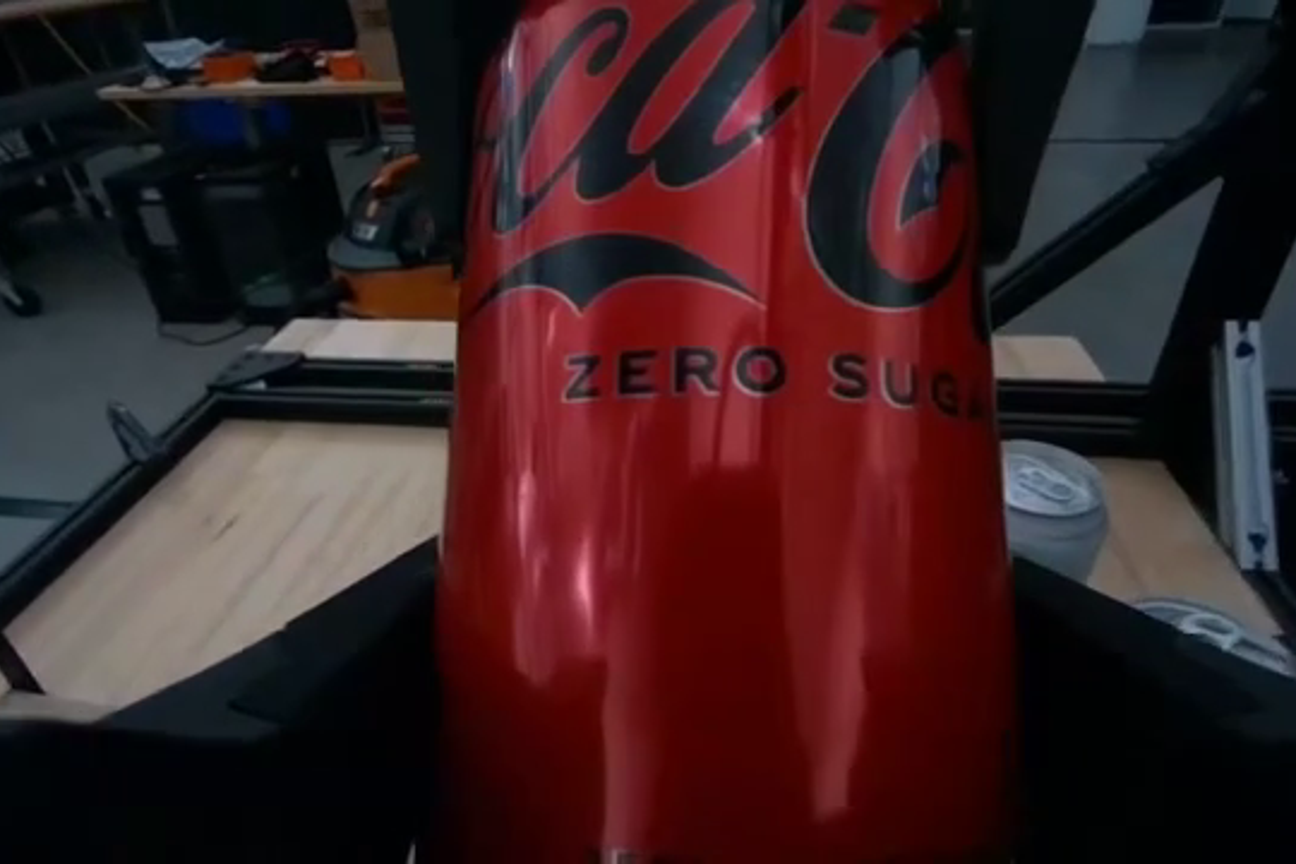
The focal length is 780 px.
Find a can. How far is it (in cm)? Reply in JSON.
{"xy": [723, 481], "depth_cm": 6.9}
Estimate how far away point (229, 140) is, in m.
2.756
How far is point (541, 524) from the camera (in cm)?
7.3
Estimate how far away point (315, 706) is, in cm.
6.3
